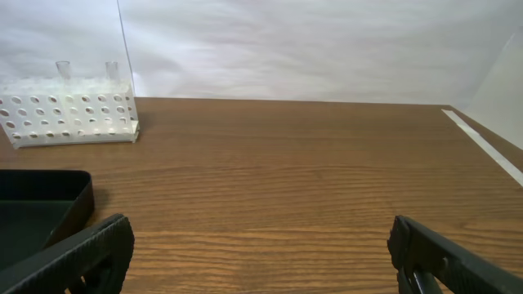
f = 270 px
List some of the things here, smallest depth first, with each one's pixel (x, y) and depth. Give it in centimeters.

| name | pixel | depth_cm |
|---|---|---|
| black plastic bin | [39, 209] | 31.1 |
| white test tube rack | [65, 109] | 40.0 |
| clear test tube | [63, 68] | 53.6 |
| clear test tube | [112, 71] | 55.3 |

